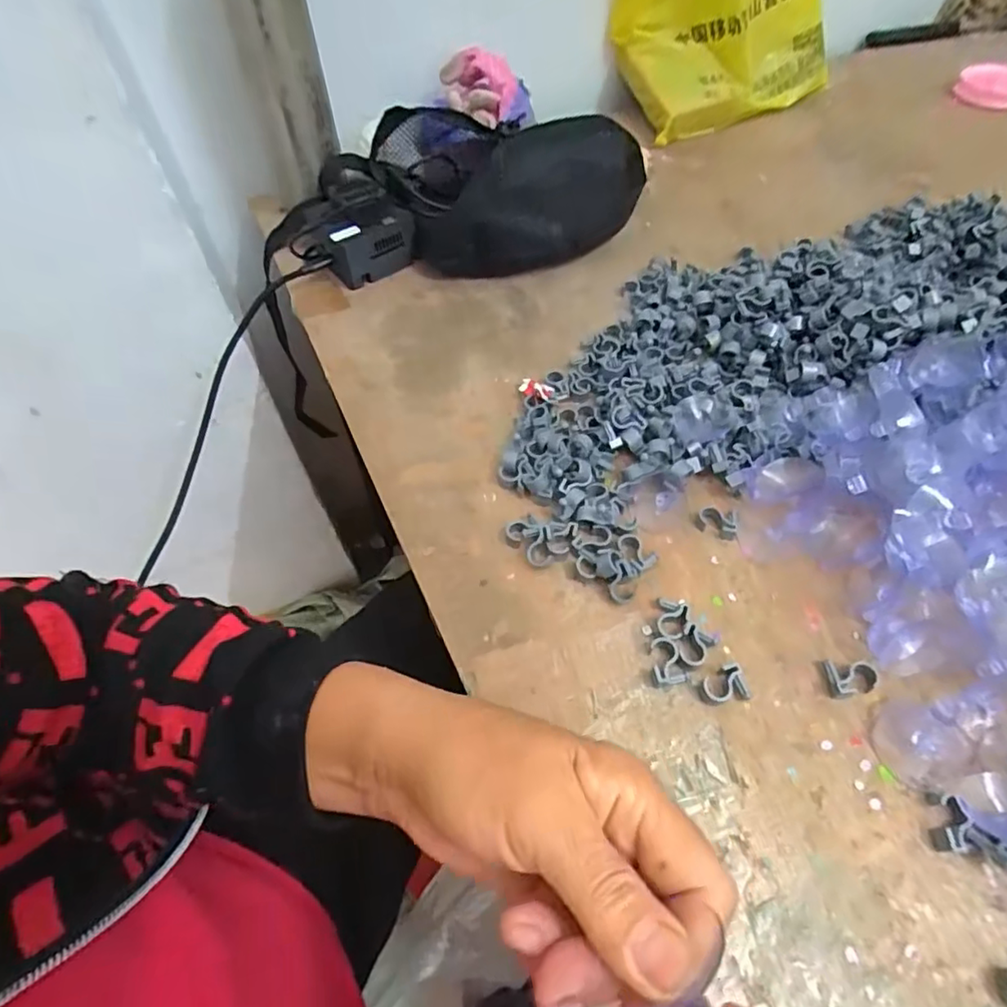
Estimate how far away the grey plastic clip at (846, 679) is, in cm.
32.1
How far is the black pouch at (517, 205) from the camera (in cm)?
54.7
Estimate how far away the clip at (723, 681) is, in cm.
31.9
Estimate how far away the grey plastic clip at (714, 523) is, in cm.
37.7
